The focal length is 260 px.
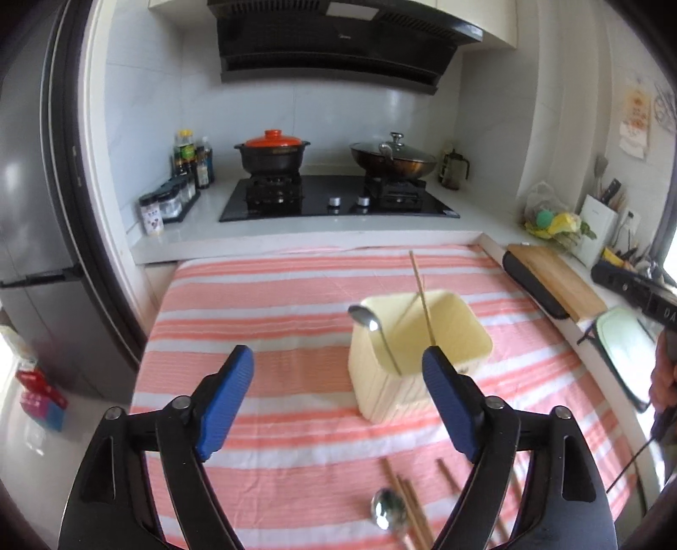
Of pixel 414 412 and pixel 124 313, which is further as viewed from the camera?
pixel 124 313

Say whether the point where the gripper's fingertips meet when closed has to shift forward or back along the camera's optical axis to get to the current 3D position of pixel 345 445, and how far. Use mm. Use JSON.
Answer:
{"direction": "forward", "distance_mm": 158}

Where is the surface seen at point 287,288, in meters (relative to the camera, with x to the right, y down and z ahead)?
(-0.099, 0.017, 0.530)

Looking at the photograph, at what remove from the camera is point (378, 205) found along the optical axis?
0.791 meters

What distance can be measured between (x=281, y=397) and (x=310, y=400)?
0.042 metres

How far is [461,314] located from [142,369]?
514 mm

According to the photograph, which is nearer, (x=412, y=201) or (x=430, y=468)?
(x=430, y=468)

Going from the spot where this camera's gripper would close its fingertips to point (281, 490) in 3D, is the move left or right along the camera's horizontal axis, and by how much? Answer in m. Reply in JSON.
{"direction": "left", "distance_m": 0.065}

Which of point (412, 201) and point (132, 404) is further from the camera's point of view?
point (412, 201)

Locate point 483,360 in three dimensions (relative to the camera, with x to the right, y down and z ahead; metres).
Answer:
(0.177, 0.097, 0.268)

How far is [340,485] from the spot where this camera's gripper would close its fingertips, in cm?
24.0

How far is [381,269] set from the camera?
60.9 cm

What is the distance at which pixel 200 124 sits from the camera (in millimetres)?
833

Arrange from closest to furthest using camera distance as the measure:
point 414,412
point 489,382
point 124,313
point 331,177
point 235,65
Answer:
point 414,412, point 489,382, point 124,313, point 235,65, point 331,177

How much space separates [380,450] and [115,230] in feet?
2.295

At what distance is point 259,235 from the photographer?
0.597m

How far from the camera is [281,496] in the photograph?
0.226 meters

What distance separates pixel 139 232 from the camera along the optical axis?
1.871 ft

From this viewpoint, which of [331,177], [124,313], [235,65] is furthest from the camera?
[331,177]

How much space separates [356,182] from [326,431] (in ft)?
2.971

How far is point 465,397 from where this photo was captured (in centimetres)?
7.7

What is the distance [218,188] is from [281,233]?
49.0 centimetres

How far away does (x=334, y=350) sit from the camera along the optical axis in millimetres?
414

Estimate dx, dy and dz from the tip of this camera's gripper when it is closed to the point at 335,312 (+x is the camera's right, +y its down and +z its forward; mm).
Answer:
(-2, 24, 355)

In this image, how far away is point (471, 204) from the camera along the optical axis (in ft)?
3.070

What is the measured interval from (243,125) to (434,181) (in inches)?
36.02

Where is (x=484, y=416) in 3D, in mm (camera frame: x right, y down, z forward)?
(49, 45, 68)
